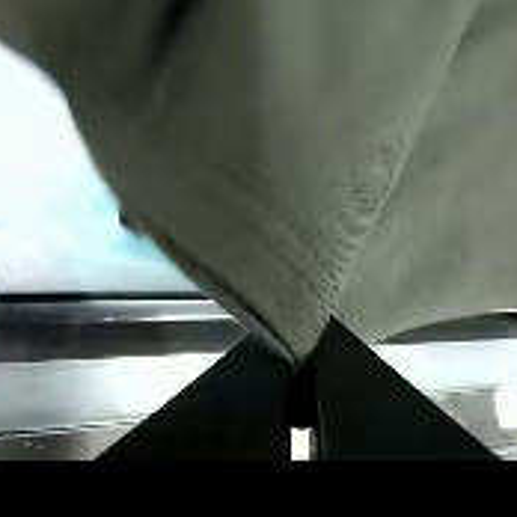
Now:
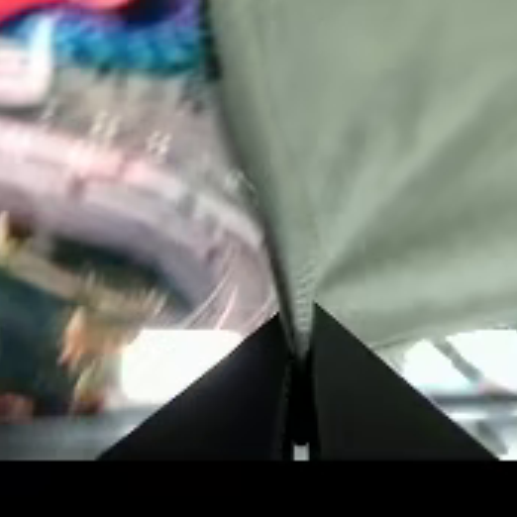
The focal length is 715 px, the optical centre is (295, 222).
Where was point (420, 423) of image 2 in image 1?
on the gripper
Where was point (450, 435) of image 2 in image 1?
on the gripper
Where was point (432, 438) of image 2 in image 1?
on the gripper
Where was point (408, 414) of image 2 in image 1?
on the gripper
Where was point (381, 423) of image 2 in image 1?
on the gripper
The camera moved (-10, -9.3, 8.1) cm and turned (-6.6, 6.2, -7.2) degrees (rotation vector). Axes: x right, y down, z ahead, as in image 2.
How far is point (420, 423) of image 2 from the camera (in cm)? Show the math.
Match in image 1: it moves with the camera, so can't triangulate
Estimated depth ~ 11.0 cm
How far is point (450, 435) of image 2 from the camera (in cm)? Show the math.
Match in image 1: it moves with the camera, so can't triangulate
Estimated depth ~ 10.8 cm
